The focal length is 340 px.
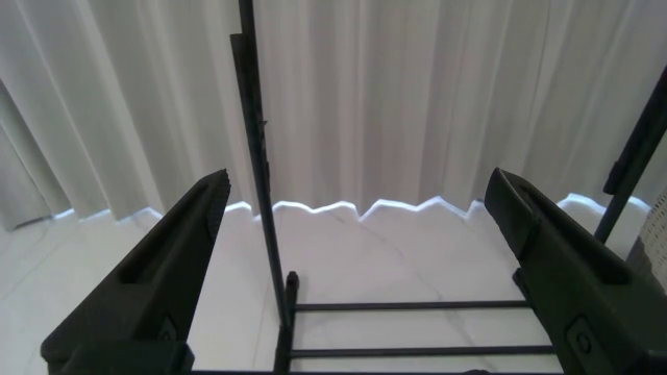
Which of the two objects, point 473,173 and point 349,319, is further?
point 473,173

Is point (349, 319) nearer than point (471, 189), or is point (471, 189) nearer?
point (349, 319)

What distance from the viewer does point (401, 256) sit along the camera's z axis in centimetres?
116.9

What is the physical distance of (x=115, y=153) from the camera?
124.4 cm

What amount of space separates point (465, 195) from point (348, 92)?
62.0cm

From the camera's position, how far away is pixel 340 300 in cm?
101.3

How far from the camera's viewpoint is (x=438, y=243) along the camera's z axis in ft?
4.012

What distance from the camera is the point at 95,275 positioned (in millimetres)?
1103

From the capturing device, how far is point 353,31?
106.7 centimetres

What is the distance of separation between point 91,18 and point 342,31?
0.759 m

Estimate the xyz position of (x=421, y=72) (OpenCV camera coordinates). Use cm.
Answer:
(29.9, -39.5, 113.0)

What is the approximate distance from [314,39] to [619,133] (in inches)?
45.88

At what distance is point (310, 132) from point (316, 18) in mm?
379

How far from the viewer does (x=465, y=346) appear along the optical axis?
0.879 meters

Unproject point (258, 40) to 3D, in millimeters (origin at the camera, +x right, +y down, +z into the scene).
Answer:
(-233, -477, 1069)

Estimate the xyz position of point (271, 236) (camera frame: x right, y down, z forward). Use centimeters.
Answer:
(-12.8, 10.0, 71.5)

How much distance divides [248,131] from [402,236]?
0.825 metres

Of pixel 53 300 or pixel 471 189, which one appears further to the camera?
pixel 471 189

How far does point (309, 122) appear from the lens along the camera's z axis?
1216 millimetres

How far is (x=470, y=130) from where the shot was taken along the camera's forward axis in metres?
1.222

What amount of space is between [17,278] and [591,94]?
6.612 feet
